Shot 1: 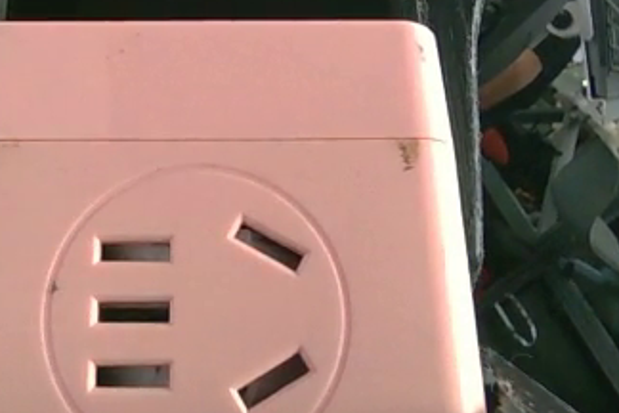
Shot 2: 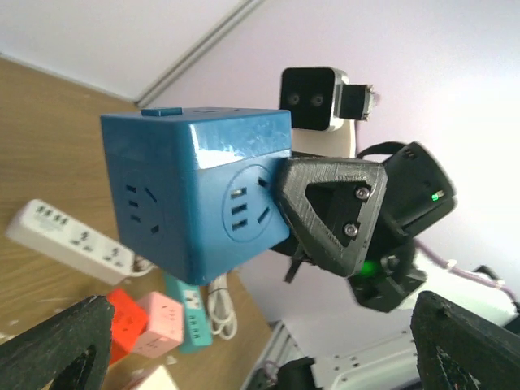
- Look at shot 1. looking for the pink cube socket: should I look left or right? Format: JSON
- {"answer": "left"}
